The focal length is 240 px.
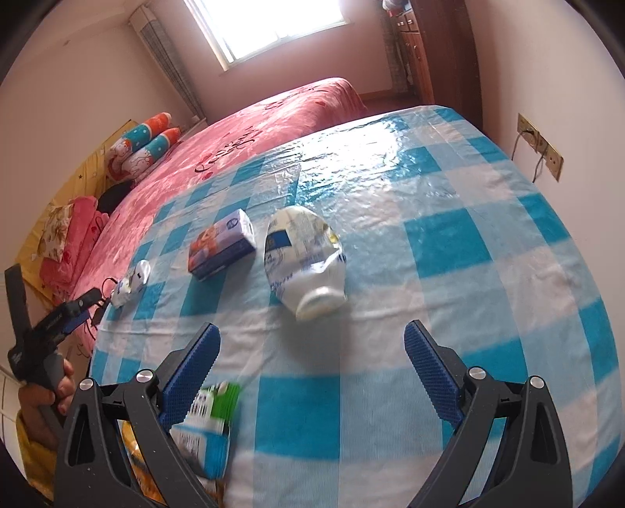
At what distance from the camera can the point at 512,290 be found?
11.7cm

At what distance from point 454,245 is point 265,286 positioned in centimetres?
15.4

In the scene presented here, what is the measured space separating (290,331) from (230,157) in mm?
734

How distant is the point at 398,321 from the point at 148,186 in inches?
61.43

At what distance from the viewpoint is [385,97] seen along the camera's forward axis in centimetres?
188.9

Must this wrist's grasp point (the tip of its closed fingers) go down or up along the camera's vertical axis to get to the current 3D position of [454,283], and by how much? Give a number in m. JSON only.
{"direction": "up", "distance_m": 0.021}

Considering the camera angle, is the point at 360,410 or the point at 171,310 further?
the point at 171,310

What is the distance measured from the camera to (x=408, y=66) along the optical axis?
57.63 inches

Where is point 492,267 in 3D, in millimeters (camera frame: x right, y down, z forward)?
(122, 6, 132)

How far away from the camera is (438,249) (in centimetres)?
15.9

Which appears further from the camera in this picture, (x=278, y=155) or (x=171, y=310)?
(x=278, y=155)

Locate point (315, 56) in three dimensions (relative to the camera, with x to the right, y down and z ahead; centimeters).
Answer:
(0.6, -195.7, 171.3)

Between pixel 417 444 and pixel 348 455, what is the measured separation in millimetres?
39

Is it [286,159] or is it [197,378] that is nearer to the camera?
[197,378]

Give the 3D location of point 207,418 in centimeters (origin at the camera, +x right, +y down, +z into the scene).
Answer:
(-7.1, 10.6, 12.2)

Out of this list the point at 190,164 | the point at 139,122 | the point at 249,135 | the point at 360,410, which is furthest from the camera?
the point at 139,122

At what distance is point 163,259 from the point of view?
1.015 feet

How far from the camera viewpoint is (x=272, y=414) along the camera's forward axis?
0.13 m

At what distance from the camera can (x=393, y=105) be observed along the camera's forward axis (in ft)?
5.60

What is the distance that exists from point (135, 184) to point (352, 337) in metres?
2.08

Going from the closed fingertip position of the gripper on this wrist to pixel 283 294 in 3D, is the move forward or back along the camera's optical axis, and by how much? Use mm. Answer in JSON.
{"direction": "forward", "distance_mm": 32}

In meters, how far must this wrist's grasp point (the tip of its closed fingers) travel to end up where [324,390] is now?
0.04

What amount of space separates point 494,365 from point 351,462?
0.318ft

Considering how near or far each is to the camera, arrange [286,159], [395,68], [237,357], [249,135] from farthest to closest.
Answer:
1. [395,68]
2. [249,135]
3. [286,159]
4. [237,357]

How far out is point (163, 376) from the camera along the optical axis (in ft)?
0.22

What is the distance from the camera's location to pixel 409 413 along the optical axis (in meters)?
0.10

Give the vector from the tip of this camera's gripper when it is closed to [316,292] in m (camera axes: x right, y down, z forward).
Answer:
(0.000, -0.016, 0.018)
